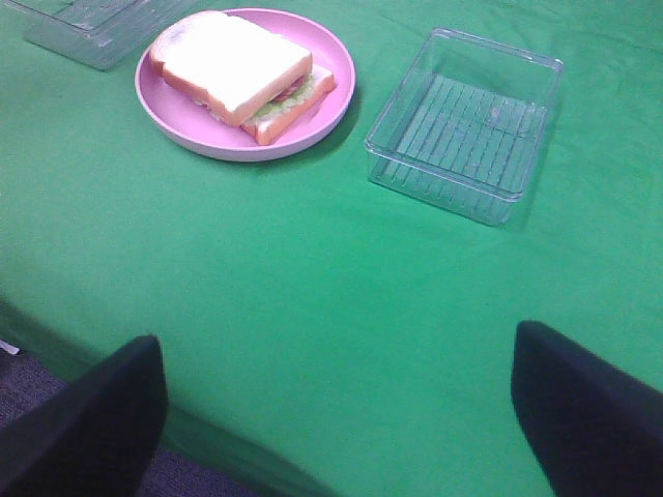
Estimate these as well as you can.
(1) Is the sandwich at (233, 67) more than 30 cm from where the picture was taken?
Solution: Yes
(2) What is the depth value of the spot at pixel (233, 289)?
Solution: 39.2 cm
(3) Work out which of the spot at pixel (123, 364) and the spot at pixel (317, 139) is closer to the camera.
Solution: The spot at pixel (123, 364)
(4) The spot at pixel (5, 168) — depth?
Solution: 44.9 cm
(5) Along the viewing direction, how far away is the spot at pixel (186, 358)?
Solution: 36.0 cm
(6) What is the distance between the camera and the spot at pixel (95, 448)?
Solution: 8.8 cm
(7) Camera distance of the spot at pixel (197, 168)?
Solution: 46.0 cm
